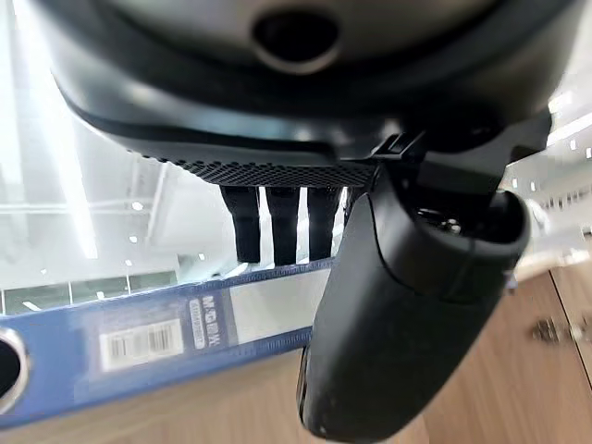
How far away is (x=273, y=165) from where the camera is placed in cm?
7.0

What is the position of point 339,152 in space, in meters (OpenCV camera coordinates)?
(0.007, -0.019, 0.064)

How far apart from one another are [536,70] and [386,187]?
0.032 meters

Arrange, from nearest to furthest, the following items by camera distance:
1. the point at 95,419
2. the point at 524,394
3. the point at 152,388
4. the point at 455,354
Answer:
the point at 455,354, the point at 152,388, the point at 95,419, the point at 524,394

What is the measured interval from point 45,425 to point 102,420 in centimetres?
2.7

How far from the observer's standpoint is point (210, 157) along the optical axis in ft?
0.224

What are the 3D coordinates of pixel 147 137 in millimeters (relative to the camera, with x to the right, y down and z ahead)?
(-35, -21, 61)

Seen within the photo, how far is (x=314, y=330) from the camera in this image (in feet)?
0.319

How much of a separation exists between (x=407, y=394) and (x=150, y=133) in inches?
3.51

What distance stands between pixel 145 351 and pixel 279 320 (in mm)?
54

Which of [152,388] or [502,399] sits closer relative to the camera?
[152,388]

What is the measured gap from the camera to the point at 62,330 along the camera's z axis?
0.372 feet

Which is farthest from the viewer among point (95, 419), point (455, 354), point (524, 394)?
point (524, 394)

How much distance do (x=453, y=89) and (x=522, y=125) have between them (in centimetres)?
1.9

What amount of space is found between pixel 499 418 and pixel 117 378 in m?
0.770

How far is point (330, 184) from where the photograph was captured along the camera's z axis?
3.47 inches

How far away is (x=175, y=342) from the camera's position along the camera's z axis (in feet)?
0.381

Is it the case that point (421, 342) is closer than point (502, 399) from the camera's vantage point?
Yes

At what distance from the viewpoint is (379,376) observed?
0.072m

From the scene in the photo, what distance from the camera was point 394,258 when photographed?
2.40 inches

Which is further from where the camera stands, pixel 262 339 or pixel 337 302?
pixel 262 339

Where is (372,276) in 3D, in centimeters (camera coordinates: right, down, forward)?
(1.5, 1.0, 6.6)

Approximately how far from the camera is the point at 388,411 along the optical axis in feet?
0.260
